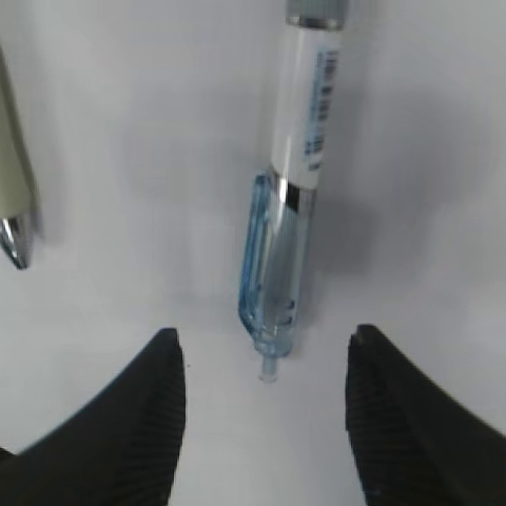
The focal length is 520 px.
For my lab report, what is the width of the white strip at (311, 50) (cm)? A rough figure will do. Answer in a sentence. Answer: To fit around the white strip at (311, 50), the fingers should spread 1 cm.
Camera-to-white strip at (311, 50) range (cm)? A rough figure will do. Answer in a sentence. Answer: Relative to the camera, the white strip at (311, 50) sits at a depth of 10 cm.
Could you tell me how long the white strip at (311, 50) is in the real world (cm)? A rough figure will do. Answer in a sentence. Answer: In real life, the white strip at (311, 50) is about 3 cm long.
